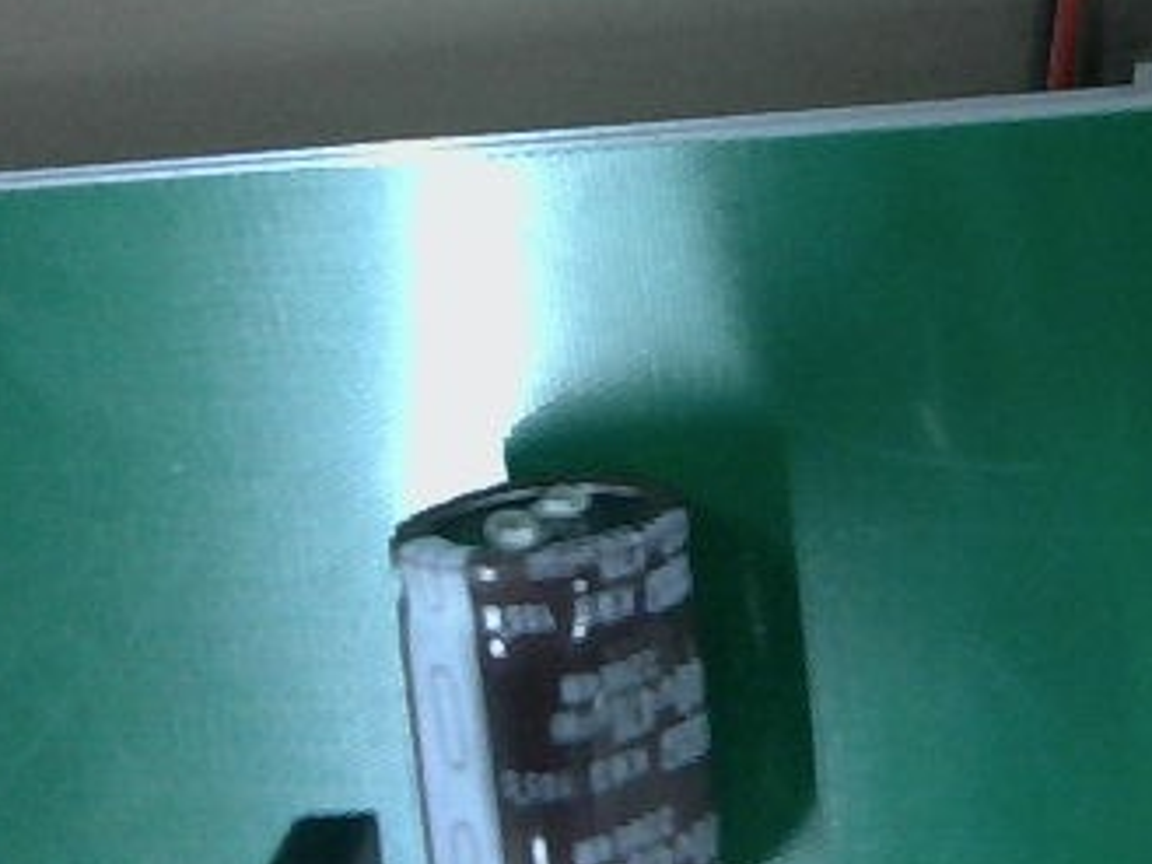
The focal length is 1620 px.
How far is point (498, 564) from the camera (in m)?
0.158
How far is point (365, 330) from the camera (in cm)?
18.5
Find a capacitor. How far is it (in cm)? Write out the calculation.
Pixel: (554, 690)
Endpoints: (422, 781), (707, 754)
Span in the image = √((707 - 422)² + (781 - 754)²) = 286 px
True span ≈ 2.9 cm
Distance = focal length · true span / span in the image = 1620 · 2.9 / 286 = 16.4 cm
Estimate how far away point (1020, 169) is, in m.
0.166
